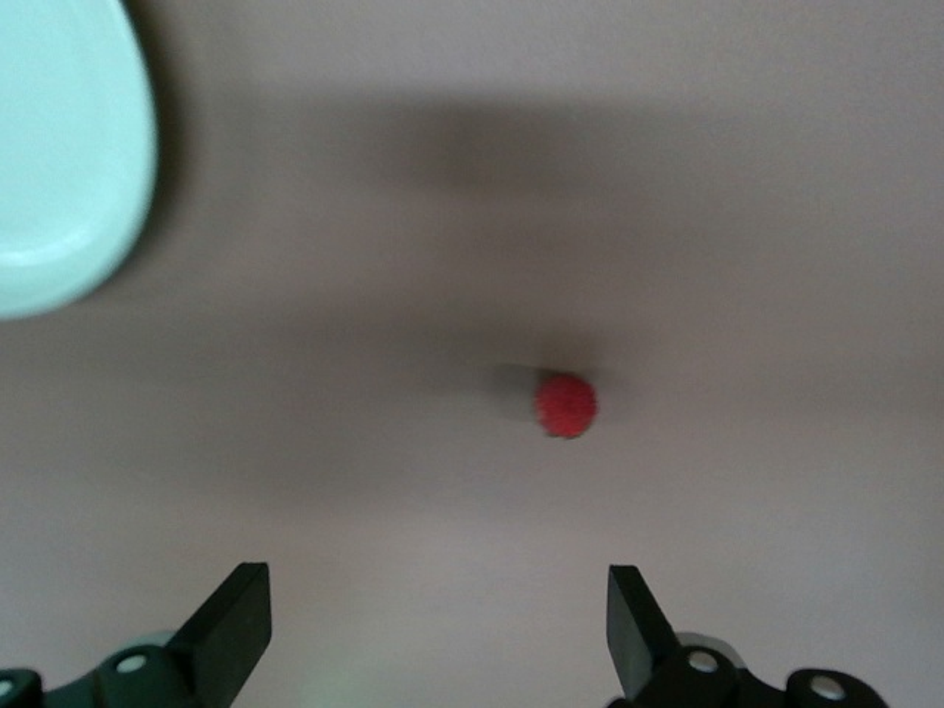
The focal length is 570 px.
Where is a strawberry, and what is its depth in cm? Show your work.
Pixel: (564, 406)
Endpoints: (566, 373), (566, 437)
Apparent size = 437 - 373 = 64 px
Actual size ~ 3.2 cm
Distance = focal length * actual size / apparent size = 570 * 3.2 / 64 = 28.5 cm
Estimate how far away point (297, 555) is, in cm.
36.3
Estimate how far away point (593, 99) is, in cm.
22.9
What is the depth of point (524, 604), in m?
0.387
